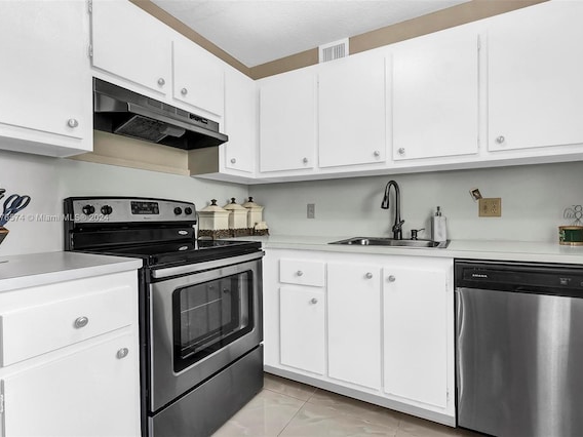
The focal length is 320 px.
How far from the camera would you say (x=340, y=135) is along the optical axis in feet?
7.07

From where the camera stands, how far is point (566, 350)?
51.2 inches

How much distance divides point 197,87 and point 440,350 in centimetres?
205

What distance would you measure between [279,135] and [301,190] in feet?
1.73

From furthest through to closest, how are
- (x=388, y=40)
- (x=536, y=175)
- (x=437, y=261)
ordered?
1. (x=388, y=40)
2. (x=536, y=175)
3. (x=437, y=261)

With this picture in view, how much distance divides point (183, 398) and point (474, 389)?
138cm

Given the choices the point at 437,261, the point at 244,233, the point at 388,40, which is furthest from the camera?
the point at 244,233

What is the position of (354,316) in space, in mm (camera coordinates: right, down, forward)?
(364, 561, 1807)

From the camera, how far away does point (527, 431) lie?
1380 mm

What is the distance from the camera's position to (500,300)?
1.42 m

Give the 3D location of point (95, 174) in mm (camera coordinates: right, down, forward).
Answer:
(-1082, -242, 1822)

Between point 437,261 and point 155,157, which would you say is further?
point 155,157

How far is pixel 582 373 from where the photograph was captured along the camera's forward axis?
1272mm

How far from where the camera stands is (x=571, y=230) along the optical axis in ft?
5.36

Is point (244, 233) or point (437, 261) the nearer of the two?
point (437, 261)

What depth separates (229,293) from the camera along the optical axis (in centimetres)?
182

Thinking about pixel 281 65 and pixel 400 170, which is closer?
pixel 400 170

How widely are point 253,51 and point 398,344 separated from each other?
2368 millimetres

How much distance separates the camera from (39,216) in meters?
1.59

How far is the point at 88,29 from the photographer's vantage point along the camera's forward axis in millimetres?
1510

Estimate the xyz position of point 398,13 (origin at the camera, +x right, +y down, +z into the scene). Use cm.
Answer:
(72, -137, 210)

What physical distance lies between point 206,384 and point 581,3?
8.57 feet

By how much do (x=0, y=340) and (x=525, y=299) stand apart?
6.31 feet
